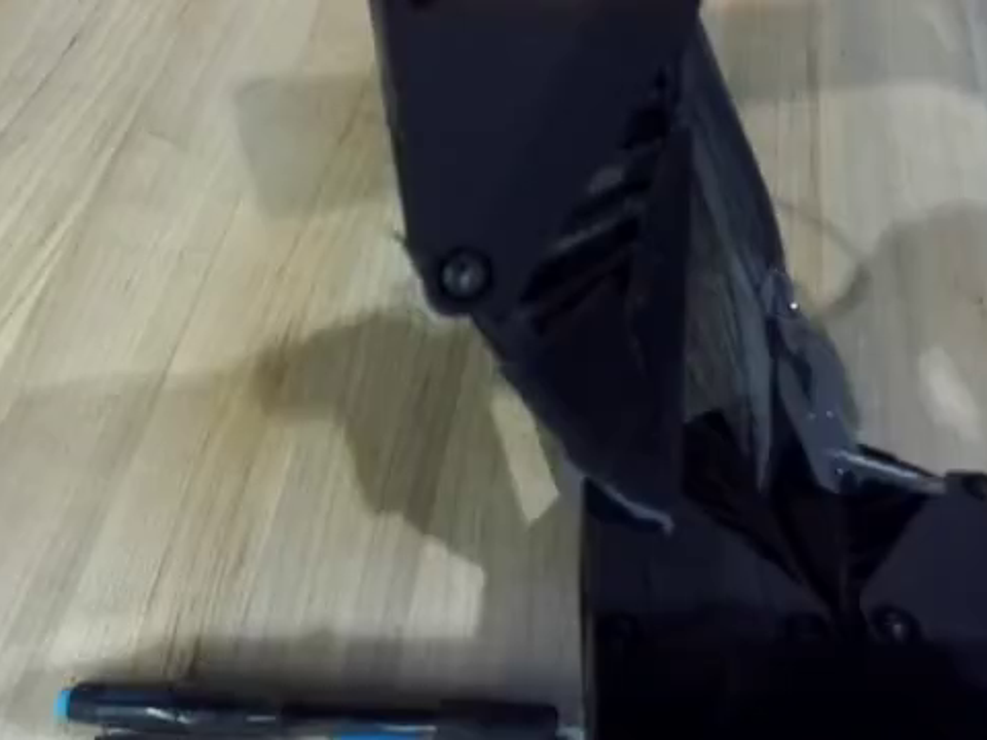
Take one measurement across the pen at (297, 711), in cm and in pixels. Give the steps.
Physical size ~ 12.8 cm
Edge pixels: (56, 711), (558, 711)
Size in pixels = 558 - 56 = 502 px
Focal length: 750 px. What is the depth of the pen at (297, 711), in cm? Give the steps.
Depth = focal length * physical size / size in pixels = 750 * 12.8 / 502 = 19.1 cm
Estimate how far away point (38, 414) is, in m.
0.225
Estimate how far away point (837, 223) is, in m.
0.327
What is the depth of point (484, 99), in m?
0.089
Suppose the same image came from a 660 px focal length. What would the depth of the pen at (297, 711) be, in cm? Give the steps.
Depth = focal length * physical size / size in pixels = 660 * 12.8 / 502 = 16.8 cm
